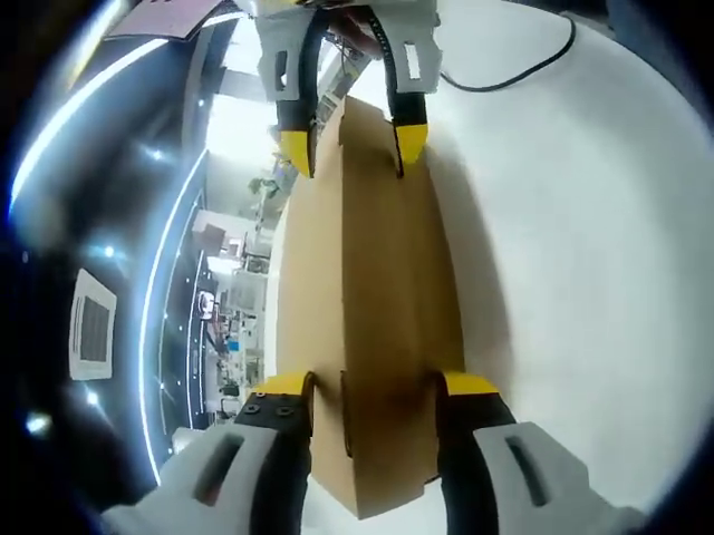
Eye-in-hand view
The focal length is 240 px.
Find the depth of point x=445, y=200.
18.4 cm
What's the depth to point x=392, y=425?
9.6 cm
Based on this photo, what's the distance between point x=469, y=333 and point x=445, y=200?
10.9 cm
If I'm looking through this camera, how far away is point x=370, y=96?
37.4 cm
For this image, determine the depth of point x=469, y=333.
14.6 cm
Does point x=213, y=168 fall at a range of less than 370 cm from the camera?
no
